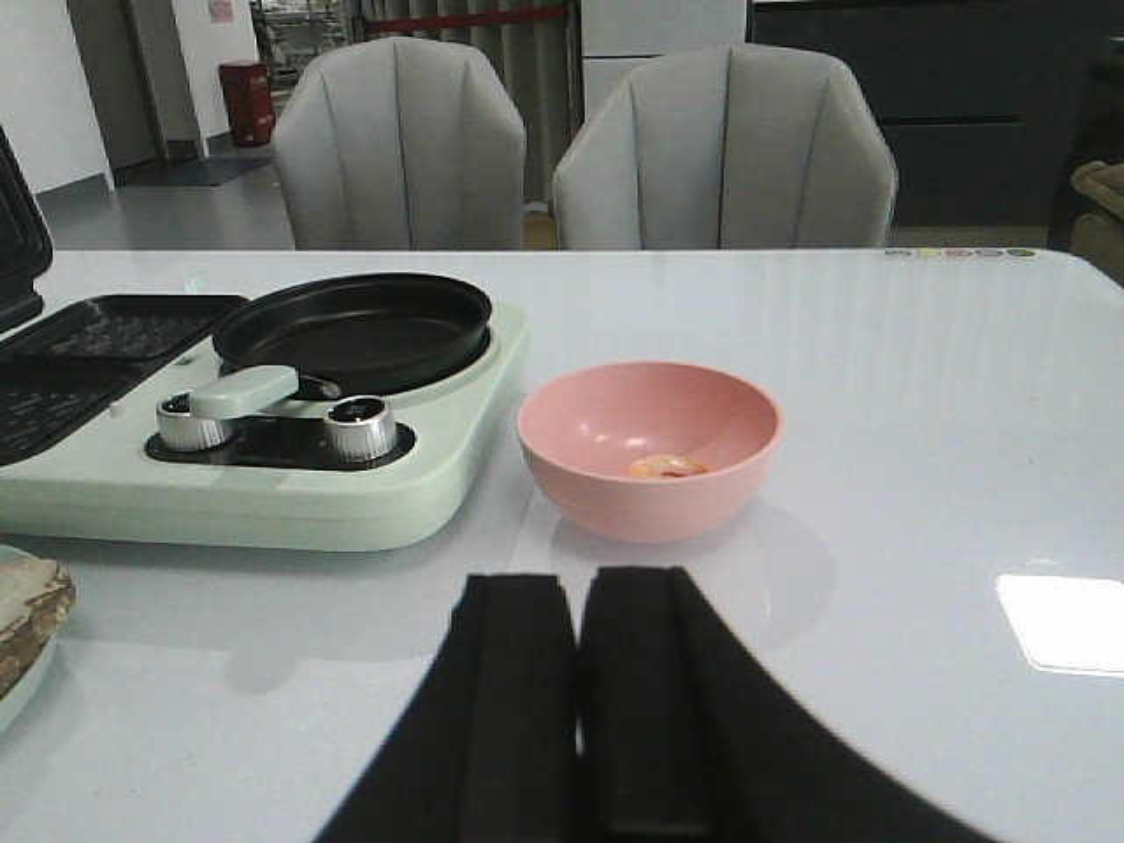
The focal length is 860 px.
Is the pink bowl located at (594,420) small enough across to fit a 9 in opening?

Yes.

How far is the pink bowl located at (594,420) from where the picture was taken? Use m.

0.482 m.

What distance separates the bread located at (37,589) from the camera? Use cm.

35.2 cm.

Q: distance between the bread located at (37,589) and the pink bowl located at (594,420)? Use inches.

10.7 in.

